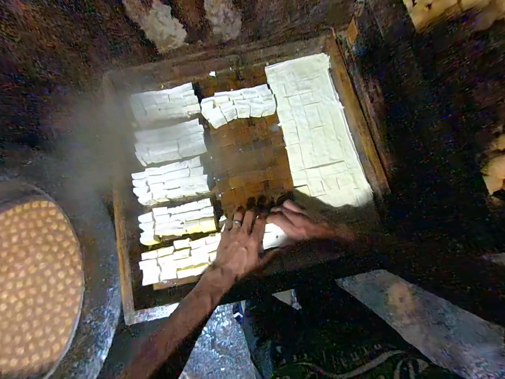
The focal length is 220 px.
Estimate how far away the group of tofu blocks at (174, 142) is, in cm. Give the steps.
Edge pixels: (135, 152), (204, 137)
Actual size: about 17.8 cm
Apparent size = sqrt((204 - 135)^2 + (152 - 137)^2) = 71 px
Distance from the camera = focal length * actual size / apparent size = 220 * 17.8 / 71 = 55.2 cm
